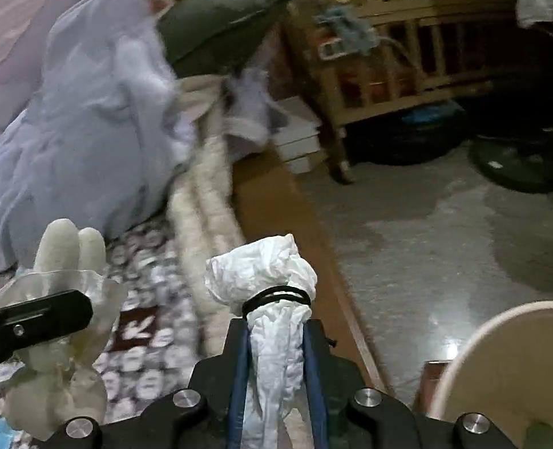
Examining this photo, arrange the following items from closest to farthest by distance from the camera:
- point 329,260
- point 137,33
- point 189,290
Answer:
point 189,290 < point 329,260 < point 137,33

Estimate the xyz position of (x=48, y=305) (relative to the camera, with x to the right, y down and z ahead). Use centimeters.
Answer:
(-9.4, 3.2, 12.0)

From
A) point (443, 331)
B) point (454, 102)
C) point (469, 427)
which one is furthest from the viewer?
point (454, 102)

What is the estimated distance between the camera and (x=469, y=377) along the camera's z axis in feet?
0.91

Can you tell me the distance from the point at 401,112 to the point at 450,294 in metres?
0.60

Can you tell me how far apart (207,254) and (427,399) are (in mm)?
423

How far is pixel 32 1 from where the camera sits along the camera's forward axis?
39.3 cm

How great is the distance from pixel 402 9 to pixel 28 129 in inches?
37.57

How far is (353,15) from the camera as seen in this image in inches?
32.15

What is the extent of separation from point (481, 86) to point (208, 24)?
1007 millimetres

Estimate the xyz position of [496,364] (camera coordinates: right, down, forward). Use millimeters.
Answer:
(237, 147, 302)

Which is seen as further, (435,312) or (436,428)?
(435,312)

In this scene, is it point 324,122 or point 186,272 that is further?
point 324,122

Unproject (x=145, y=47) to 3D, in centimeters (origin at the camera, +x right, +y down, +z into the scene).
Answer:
(-14.9, -20.7, 35.0)

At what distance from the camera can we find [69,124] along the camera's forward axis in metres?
0.35

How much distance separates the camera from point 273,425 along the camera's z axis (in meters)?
0.10

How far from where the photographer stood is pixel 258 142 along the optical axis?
456mm

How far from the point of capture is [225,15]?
38.5 centimetres

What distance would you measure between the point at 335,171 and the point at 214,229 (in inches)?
34.83

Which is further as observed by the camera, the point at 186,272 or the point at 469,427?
the point at 186,272

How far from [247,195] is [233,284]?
11.70 inches

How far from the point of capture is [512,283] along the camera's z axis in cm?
68.8

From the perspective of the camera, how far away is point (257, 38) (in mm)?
447
